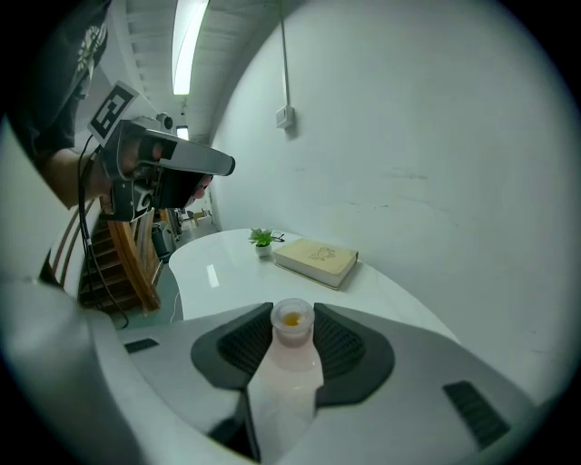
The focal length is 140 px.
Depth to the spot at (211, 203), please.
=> The depth is 144 inches.
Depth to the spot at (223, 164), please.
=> The depth is 5 inches.
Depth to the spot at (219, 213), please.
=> The depth is 126 inches.
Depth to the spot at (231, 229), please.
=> The depth is 88 inches.
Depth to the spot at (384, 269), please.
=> The depth is 15 inches.
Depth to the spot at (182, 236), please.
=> The depth is 138 inches.
